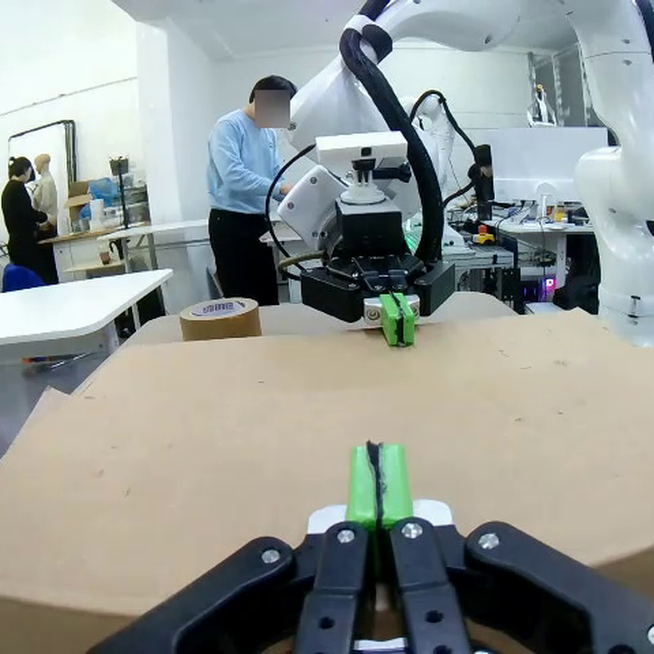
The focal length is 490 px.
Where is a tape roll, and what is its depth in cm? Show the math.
Pixel: (220, 320)
Endpoints: (180, 321), (258, 316)
Apparent size = sqrt((258 - 180)^2 + (321 - 316)^2) = 78 px
True size: about 10.4 cm
Depth = focal length * true size / apparent size = 490 * 10.4 / 78 = 65.3 cm
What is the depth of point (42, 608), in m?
0.116
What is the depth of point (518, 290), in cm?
236.4
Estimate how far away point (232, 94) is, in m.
4.363
